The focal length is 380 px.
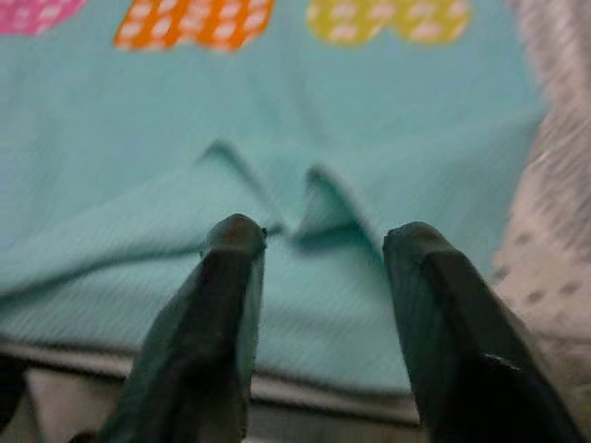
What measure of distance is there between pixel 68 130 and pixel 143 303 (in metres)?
0.139

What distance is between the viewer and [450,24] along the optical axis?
0.870 feet

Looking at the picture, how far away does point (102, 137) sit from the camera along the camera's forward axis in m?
0.237

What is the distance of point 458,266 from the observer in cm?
7.3

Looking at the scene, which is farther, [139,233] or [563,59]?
[563,59]

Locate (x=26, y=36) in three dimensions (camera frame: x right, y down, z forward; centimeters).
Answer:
(-21.9, -14.9, 30.4)

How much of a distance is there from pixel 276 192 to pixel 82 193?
115 millimetres

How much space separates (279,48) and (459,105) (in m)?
0.129

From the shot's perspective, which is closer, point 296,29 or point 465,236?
point 465,236

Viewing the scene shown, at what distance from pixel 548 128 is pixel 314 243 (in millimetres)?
156

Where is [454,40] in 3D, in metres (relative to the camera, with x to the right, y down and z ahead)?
(0.108, -0.124, 0.257)

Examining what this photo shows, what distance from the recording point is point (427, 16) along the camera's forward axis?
272 mm

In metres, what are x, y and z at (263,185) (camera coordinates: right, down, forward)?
(-0.017, -0.017, 0.193)

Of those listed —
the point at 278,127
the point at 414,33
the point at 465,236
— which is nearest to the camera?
the point at 465,236

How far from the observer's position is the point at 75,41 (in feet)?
0.972

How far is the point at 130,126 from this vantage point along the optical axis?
0.240 m

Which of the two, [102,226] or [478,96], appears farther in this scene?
[478,96]

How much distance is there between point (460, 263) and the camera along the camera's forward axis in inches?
2.92

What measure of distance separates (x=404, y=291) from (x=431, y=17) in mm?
257

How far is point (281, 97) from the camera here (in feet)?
0.775

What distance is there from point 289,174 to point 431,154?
0.247 ft

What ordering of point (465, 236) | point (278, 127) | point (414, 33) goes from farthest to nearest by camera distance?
1. point (414, 33)
2. point (278, 127)
3. point (465, 236)

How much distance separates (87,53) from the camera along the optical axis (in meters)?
0.287
